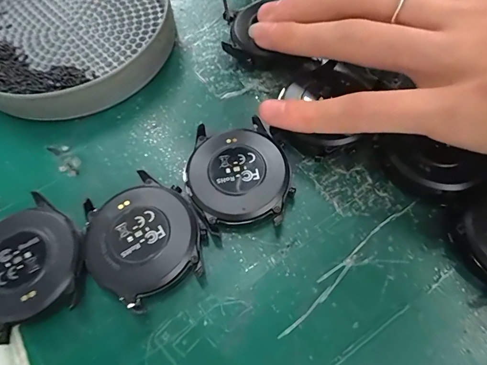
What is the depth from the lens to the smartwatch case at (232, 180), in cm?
15.1
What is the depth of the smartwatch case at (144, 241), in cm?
14.0
